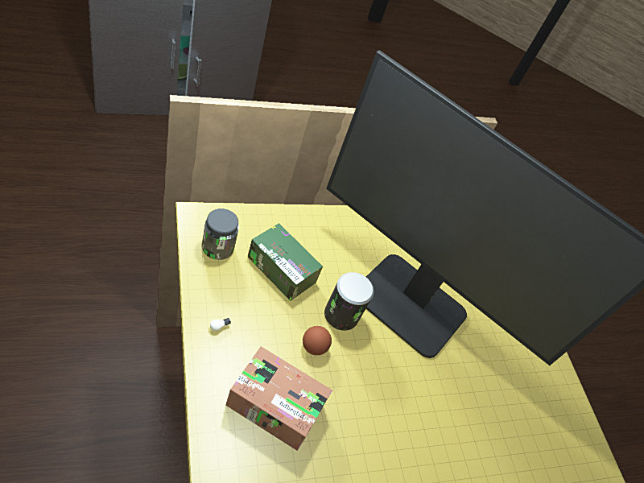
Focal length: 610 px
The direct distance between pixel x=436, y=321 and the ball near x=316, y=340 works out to 29.4 cm.
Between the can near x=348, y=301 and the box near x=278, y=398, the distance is 22.8 cm.
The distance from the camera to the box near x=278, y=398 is 103.6 cm.
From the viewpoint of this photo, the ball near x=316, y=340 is 114.2 cm away.
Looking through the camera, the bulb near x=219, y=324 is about 114.9 cm away.
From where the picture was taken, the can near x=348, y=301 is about 114.7 cm away.
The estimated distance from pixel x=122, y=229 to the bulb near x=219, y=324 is 137.2 cm.
